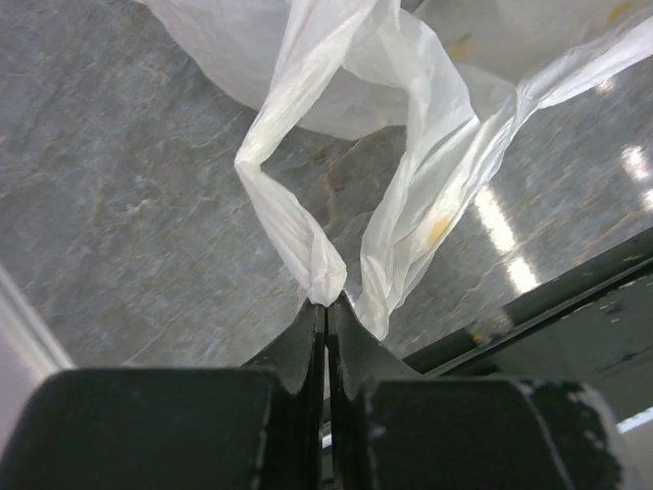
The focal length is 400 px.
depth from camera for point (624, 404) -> 13.9 inches
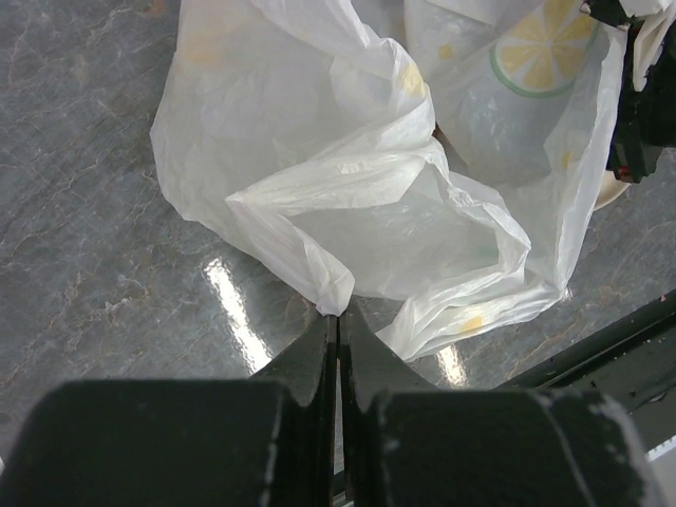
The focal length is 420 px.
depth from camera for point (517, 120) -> 10.1 inches
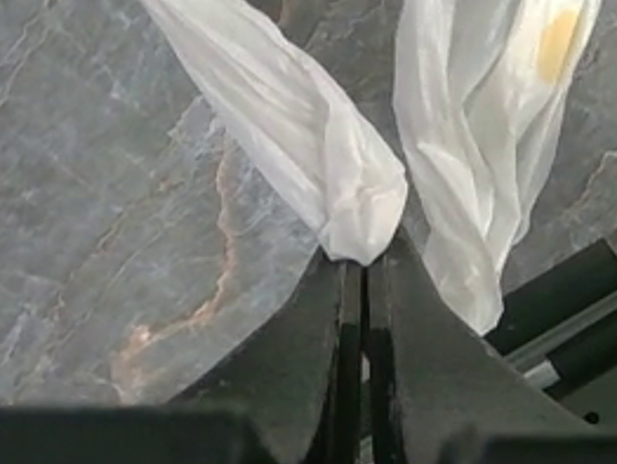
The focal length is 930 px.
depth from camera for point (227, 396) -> 3.3 inches
